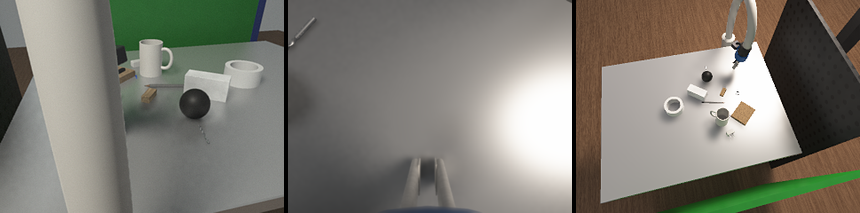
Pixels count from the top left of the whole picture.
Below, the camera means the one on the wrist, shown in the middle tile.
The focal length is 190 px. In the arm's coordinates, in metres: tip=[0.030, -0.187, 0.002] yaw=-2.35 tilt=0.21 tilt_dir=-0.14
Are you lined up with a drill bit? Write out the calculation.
Drill bit: at (302, 31)
Spot straight below the gripper: (429, 169)
Offset right in the picture ≈ -0.123 m
Offset up in the picture ≈ 0.127 m
Picture right, in the arm's axes = (cos(yaw), sin(yaw)) = (cos(-2.35), sin(-2.35)) = (-0.703, -0.711)
Picture up, in the arm's axes = (-sin(yaw), cos(yaw)) = (0.711, -0.703)
Move = offset right × picture right + offset up × picture up = -0.123 × (-0.703, -0.711) + 0.127 × (0.711, -0.703) = (0.177, -0.002) m
Goal = tip + move = (0.030, -0.187) + (0.177, -0.002) = (0.207, -0.189) m
Length of the move = √(0.177² + (-0.002)²) = 0.177 m
Lined up (within 0.02 m)? 0.177 ≥ 0.02, so no
